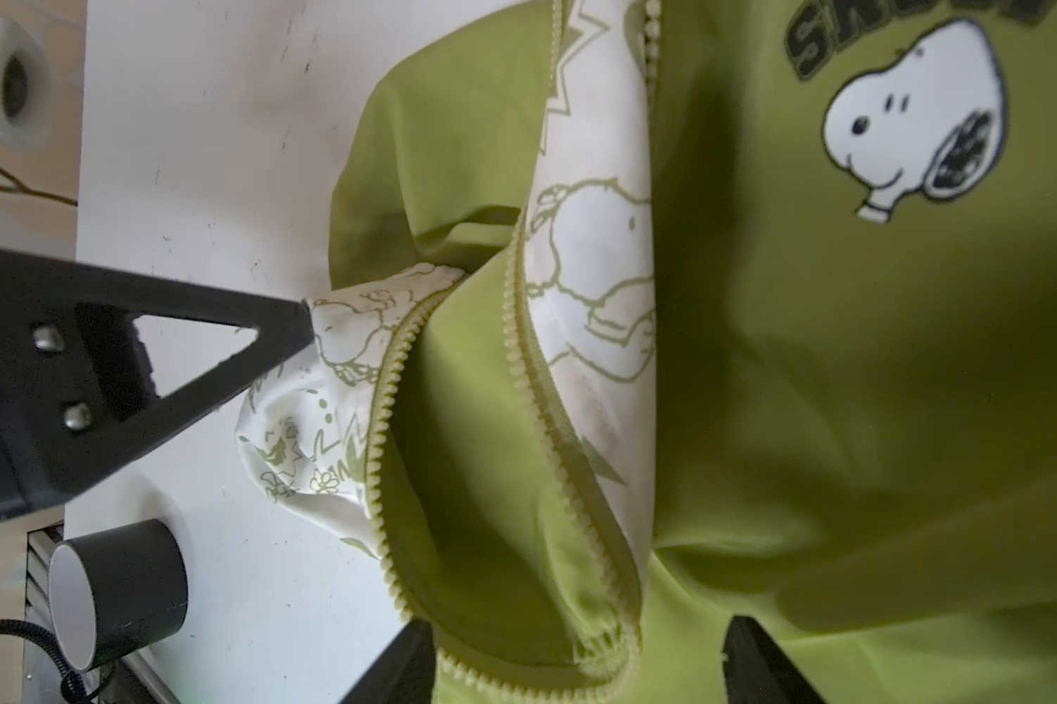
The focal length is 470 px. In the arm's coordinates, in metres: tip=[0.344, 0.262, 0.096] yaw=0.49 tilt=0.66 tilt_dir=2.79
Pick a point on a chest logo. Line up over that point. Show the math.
Chest logo: pixel (917, 119)
Where the gripper would land: (660, 551)
Gap right in the picture: about 0.065 m
Gap up in the picture: about 0.108 m
Picture right, in the arm's axes = (cos(yaw), sin(yaw)) = (cos(0.49), sin(0.49)) = (0.882, 0.471)
Picture up, in the arm's axes = (-sin(yaw), cos(yaw)) = (-0.471, 0.882)
Move = gap right * picture right + gap up * picture up = 0.065 * (0.882, 0.471) + 0.108 * (-0.471, 0.882) = (0.006, 0.126) m
New position = tip + move = (0.344, 0.262) + (0.006, 0.126) = (0.350, 0.388) m
Distance to move = sqrt(0.006^2 + 0.126^2) = 0.126 m
Lined up before moving (within 0.02 m)? 0.126 >= 0.02, so no
